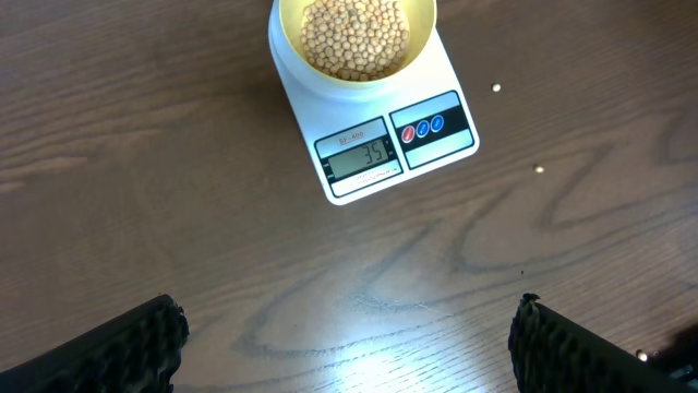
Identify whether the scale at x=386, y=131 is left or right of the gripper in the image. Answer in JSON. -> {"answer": "right"}
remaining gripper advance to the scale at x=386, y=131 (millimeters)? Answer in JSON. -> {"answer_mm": 243}
